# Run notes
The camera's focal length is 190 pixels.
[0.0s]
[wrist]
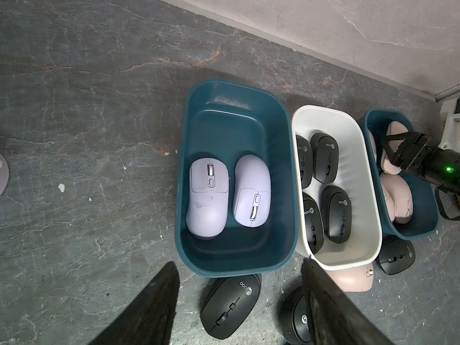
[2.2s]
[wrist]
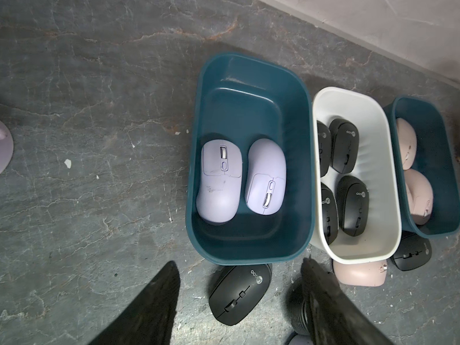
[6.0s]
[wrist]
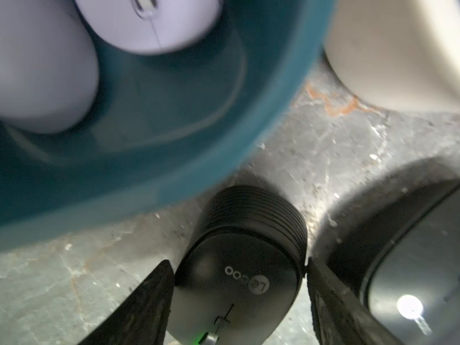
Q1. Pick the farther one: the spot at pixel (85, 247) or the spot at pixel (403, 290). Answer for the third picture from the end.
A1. The spot at pixel (403, 290), I'd say.

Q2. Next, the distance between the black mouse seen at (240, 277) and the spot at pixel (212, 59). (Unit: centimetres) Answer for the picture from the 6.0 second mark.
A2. It comes to 9.5 cm.

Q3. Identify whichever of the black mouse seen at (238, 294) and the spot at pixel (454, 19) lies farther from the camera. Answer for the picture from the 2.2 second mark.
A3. The spot at pixel (454, 19).

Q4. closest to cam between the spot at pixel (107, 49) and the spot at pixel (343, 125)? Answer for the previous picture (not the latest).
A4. That's the spot at pixel (107, 49).

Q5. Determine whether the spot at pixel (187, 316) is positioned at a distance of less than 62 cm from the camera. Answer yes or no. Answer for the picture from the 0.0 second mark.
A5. yes

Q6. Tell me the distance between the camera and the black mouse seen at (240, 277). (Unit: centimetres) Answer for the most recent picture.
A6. Depth: 8.7 cm.

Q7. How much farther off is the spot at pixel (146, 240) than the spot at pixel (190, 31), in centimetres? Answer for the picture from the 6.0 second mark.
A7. 4.3 cm.

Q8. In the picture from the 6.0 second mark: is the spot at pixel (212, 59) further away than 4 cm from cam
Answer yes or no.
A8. yes

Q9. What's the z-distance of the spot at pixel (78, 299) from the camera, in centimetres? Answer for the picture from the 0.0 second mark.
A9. I'd say 24.1 cm.

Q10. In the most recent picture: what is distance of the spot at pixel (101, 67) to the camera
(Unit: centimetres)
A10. Roughly 9.8 cm from the viewpoint.

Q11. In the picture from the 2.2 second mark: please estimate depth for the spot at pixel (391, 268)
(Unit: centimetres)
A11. Roughly 36.2 cm.

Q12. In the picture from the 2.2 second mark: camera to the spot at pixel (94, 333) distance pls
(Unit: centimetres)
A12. About 23.0 cm.

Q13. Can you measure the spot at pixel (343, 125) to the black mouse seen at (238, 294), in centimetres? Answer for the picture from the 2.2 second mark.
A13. roughly 30.4 cm

